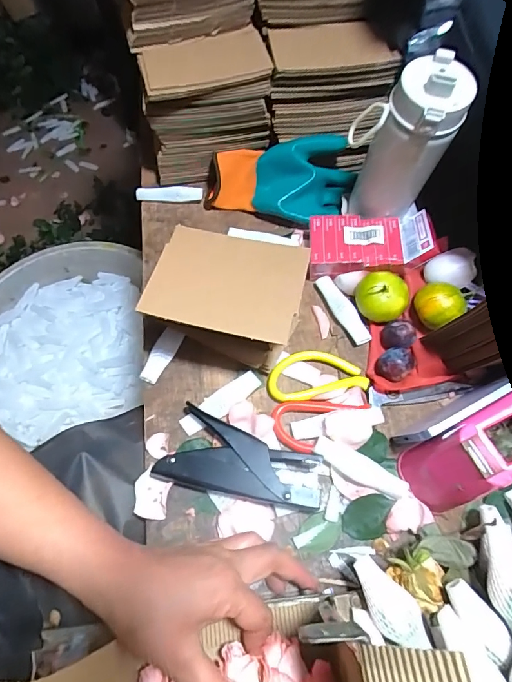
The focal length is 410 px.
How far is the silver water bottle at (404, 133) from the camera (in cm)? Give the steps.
Endpoints: (451, 50), (350, 214)
Real size ≈ 19.9 cm
Size in pixels = √((451 - 350)² + (214 - 50)²) = 193 px
Depth = focal length × real size / size in pixels = 410 × 19.9 / 193 = 42.3 cm
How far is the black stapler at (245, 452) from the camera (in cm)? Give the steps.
Endpoints: (177, 452), (317, 510)
Real size ≈ 14.1 cm
Size in pixels = √((317 - 177)² + (510 - 452)²) = 152 px
Depth = focal length × real size / size in pixels = 410 × 14.1 / 152 = 38.0 cm
